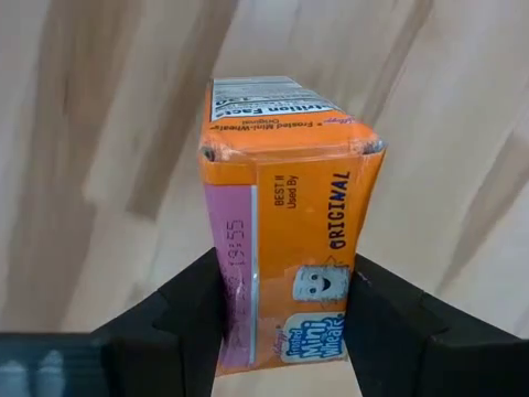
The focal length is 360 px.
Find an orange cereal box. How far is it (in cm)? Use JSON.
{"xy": [291, 156], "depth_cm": 7.6}
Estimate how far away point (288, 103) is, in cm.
9.9
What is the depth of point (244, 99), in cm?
10.8
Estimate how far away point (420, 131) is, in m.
0.21
